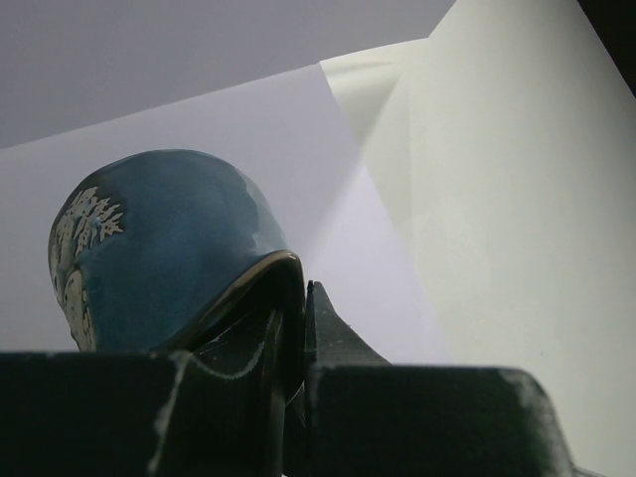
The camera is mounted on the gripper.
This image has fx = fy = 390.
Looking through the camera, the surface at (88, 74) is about 0.607m away.
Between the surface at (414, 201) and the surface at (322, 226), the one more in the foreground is the surface at (322, 226).
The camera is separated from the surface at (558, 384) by 0.990m.
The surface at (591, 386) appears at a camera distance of 1.018m.
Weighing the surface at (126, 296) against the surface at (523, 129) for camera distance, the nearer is the surface at (126, 296).
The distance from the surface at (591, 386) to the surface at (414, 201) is 0.684m.
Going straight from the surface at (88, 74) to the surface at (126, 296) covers 0.641m.
